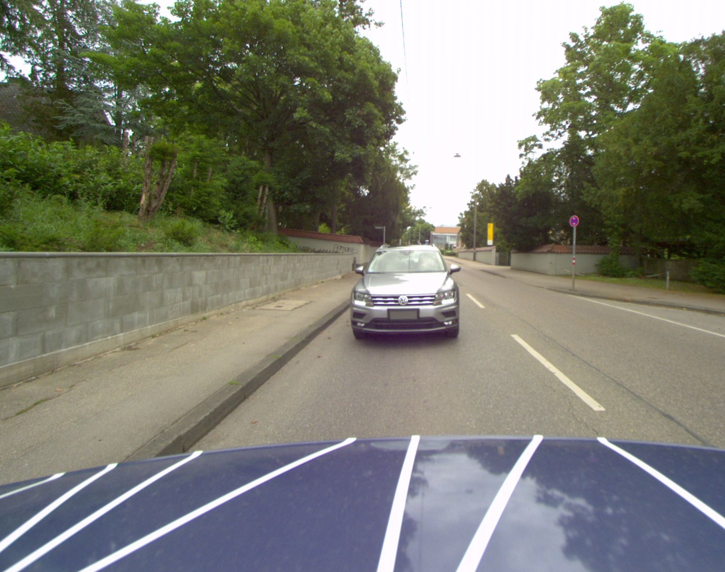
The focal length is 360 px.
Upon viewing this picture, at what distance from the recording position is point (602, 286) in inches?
607

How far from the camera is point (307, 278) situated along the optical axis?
13.4 metres

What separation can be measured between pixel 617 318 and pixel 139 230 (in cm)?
1177

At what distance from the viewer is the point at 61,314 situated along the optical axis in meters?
4.61

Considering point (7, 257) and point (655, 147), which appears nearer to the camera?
point (7, 257)

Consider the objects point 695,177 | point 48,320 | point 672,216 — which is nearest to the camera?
point 48,320

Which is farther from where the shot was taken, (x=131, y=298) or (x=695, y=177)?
(x=695, y=177)

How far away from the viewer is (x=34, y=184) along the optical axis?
320 inches

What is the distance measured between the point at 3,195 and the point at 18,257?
1.77 meters

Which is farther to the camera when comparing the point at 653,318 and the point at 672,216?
the point at 672,216

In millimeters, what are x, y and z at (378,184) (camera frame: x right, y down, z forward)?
(1427, -7781, 27344)

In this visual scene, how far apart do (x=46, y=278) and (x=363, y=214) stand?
23.6 metres

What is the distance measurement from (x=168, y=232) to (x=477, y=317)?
7.95 meters

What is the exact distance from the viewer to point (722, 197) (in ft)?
38.4

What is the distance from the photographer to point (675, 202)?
11784 millimetres

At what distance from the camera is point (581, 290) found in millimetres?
14078

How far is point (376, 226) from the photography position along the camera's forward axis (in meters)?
25.4

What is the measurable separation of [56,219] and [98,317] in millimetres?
3788

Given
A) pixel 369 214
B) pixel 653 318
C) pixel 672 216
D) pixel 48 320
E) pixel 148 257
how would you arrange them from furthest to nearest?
pixel 369 214 > pixel 672 216 > pixel 653 318 > pixel 148 257 > pixel 48 320

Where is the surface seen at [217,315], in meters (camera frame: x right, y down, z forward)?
(-2.75, 0.55, 7.73)

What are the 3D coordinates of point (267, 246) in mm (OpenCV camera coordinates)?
(-3705, -1672, 15456)

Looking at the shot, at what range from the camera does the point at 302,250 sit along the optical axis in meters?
20.3

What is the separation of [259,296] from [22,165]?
16.4ft
